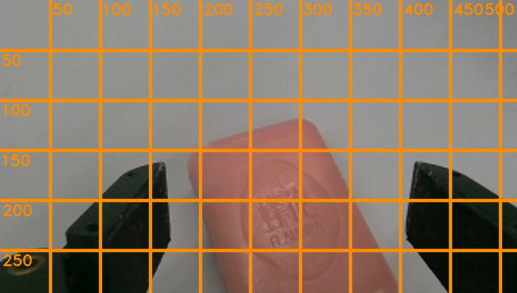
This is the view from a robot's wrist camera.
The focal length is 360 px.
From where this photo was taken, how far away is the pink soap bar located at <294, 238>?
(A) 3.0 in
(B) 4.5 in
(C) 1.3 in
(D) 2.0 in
B
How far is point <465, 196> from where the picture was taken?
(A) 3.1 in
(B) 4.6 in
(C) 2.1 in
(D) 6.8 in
A
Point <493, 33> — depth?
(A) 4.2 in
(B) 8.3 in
B
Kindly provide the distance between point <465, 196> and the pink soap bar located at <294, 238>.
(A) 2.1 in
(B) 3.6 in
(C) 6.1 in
A
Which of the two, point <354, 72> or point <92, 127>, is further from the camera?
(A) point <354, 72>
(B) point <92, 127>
A
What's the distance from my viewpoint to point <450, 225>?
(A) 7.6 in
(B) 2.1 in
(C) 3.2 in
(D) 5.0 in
C
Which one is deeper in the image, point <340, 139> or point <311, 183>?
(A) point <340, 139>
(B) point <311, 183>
A
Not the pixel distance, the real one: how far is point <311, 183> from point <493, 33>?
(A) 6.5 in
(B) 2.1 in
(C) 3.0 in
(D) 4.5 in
A
